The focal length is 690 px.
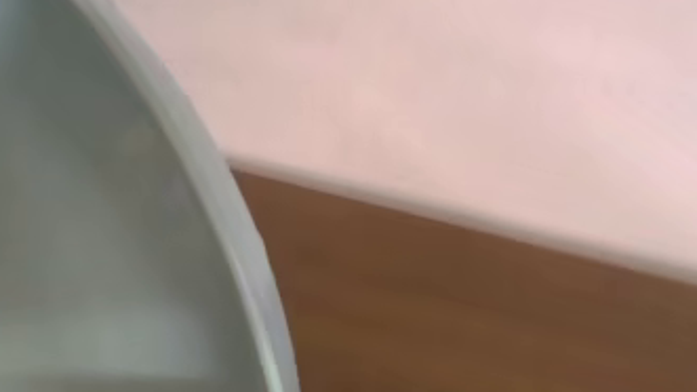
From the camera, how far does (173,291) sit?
0.101m

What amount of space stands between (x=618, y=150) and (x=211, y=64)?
26.4 cm

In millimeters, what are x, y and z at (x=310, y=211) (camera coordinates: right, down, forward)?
(-27, 11, 477)

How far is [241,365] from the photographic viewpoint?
10.1cm

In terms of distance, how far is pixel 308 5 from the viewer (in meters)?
0.412

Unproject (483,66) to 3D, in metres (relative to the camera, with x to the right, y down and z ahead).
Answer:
(0.080, -0.078, 0.419)

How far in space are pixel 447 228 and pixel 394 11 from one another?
0.162 m

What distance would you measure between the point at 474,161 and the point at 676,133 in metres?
0.119

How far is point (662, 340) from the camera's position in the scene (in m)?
0.449

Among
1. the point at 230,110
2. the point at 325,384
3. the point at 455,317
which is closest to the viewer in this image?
the point at 325,384

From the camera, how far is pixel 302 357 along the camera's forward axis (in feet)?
1.270

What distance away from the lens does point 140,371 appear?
10.5 cm

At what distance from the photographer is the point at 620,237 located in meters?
0.480

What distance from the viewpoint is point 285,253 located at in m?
0.443

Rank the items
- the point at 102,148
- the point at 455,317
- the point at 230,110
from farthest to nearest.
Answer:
the point at 230,110 → the point at 455,317 → the point at 102,148

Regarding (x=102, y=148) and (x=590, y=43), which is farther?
(x=590, y=43)

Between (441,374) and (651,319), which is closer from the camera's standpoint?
(441,374)

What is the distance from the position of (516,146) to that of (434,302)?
0.371ft

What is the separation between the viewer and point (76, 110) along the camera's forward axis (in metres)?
0.096

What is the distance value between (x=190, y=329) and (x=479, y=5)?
1.100ft

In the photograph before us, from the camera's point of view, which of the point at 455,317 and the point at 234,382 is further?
the point at 455,317

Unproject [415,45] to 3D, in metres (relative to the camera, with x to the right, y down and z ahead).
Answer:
(0.040, -0.090, 0.417)

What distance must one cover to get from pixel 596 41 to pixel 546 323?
0.174m
